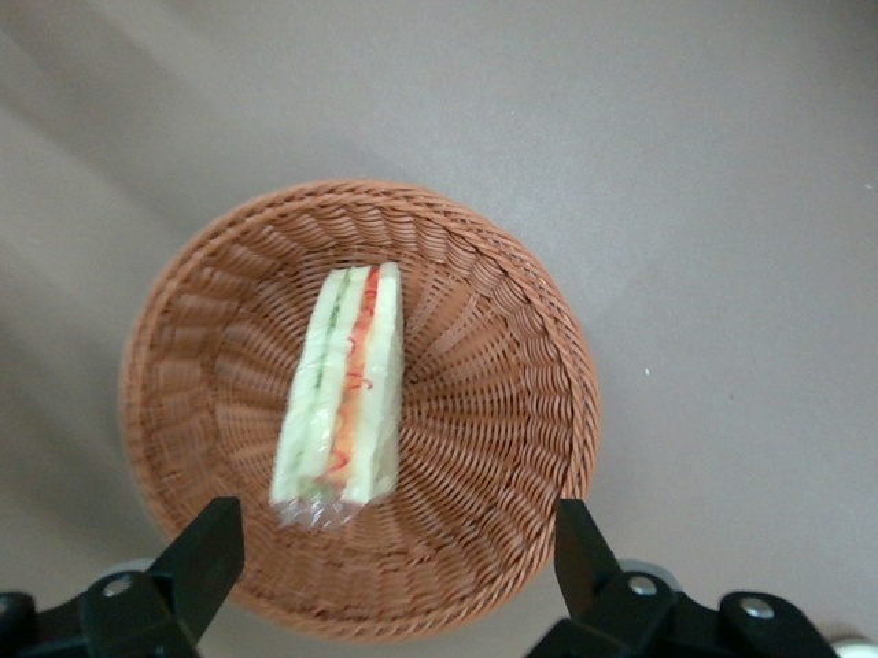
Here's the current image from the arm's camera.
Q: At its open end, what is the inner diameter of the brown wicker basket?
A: about 27.4 cm
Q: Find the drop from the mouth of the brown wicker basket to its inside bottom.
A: about 4.6 cm
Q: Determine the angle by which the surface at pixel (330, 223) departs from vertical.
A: about 31 deg
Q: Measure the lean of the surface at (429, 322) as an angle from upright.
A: about 89 deg
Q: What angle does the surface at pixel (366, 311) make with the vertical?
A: about 41 deg
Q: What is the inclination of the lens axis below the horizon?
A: about 81 deg
